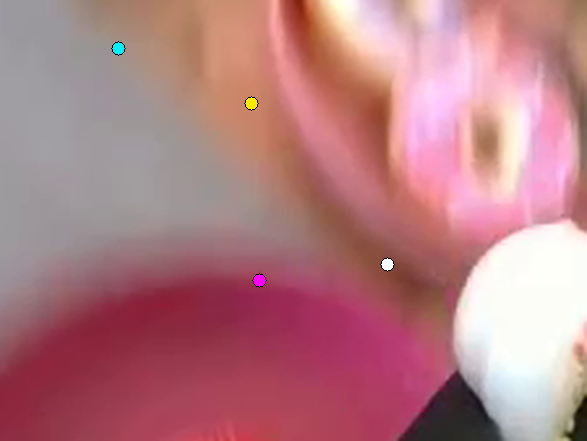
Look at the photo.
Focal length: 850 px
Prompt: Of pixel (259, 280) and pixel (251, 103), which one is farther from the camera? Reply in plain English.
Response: Pixel (251, 103) is further away.

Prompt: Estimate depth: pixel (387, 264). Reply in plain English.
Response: Around 34.1 centimeters.

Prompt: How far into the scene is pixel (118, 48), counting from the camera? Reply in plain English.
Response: 32.5 centimeters from the camera.

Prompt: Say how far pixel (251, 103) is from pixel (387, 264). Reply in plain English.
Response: I'd say 8.4 centimeters.

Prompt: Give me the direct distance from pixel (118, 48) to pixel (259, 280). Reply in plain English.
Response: About 10.9 centimeters, straight-line.

